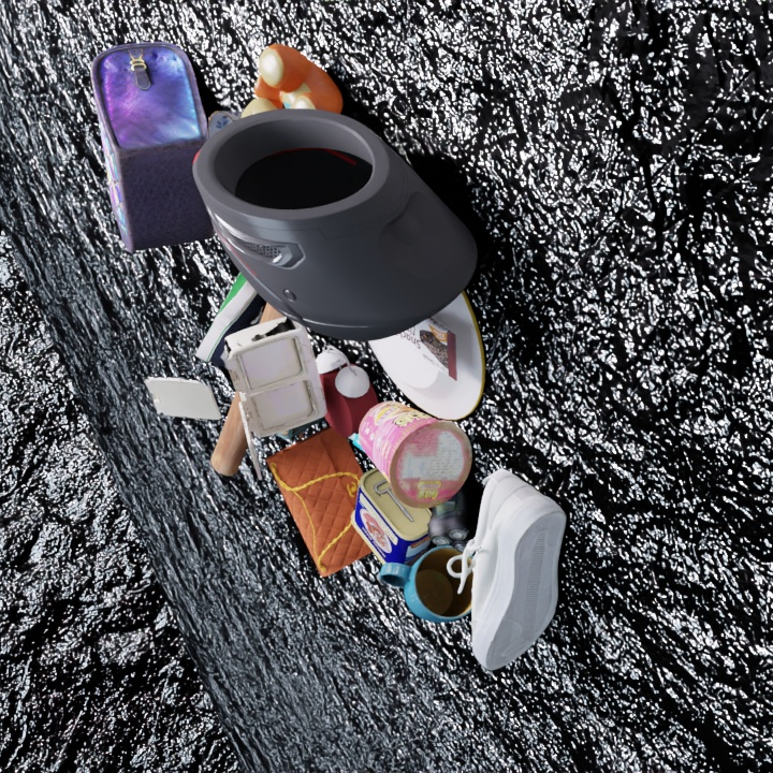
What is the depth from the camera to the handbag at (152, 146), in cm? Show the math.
Opposite edges: (140, 42), (173, 245)
Physical span across the view ≈ 26.3 cm
Span in the image = √((173 - 140)² + (245 - 42)²) = 206 px
Focal length ≈ 990 px
Distance = focal length · physical span / span in the image = 990 · 26.3 / 206 = 126.4 cm
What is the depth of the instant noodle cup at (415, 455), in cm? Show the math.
Opposite edges: (359, 446), (471, 446)
Physical span across the view ≈ 12.1 cm
Span in the image = 471 - 359 = 112 px
Distance = focal length · physical span / span in the image = 990 · 12.1 / 112 = 107.0 cm
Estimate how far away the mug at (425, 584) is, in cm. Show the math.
Opposite edges: (388, 584), (471, 584)
Physical span across the view ≈ 9.8 cm
Span in the image = 471 - 388 = 83 px
Distance = focal length · physical span / span in the image = 990 · 9.8 / 83 = 116.9 cm
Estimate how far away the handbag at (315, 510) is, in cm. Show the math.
Opposite edges: (302, 441), (358, 560)
Physical span across the view ≈ 17.5 cm
Span in the image = √((358 - 302)² + (560 - 441)²) = 132 px
Distance = focal length · physical span / span in the image = 990 · 17.5 / 132 = 131.2 cm
